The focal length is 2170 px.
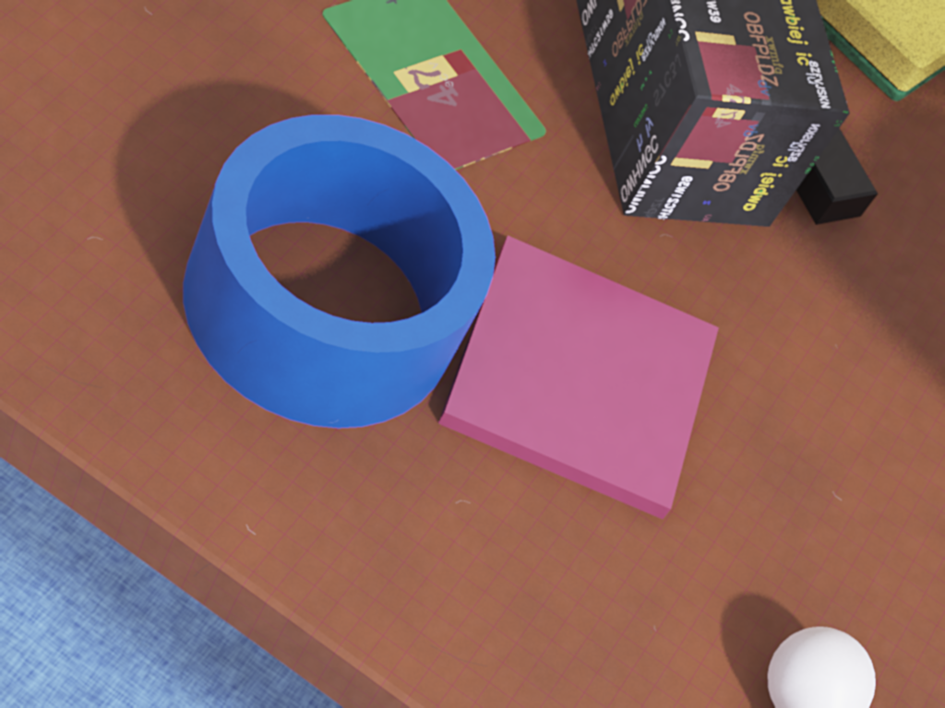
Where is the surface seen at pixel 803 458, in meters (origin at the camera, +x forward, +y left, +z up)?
(0.801, -0.122, -0.039)

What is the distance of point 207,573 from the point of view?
709mm

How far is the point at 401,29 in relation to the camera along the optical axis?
85.6cm

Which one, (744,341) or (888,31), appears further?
(888,31)

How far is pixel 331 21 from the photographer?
84.7 cm

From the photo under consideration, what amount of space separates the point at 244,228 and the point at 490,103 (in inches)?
6.50

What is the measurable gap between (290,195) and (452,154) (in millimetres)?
83

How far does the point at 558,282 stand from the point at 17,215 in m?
0.197

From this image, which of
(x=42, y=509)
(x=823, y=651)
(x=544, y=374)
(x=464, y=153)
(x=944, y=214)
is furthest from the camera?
(x=42, y=509)

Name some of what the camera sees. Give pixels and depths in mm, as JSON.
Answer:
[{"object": "tile", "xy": [581, 378], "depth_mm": 780}, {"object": "card", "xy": [436, 77], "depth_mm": 848}]

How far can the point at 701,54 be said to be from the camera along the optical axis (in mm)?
794

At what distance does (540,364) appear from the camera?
777 millimetres

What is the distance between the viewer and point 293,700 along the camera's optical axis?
1.447m

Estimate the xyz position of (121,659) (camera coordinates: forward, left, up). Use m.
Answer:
(1.425, 0.231, -0.201)

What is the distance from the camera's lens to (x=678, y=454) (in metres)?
0.774

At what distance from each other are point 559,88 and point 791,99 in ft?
0.357

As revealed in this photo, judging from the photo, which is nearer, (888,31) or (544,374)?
(544,374)

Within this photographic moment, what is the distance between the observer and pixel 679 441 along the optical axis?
778mm
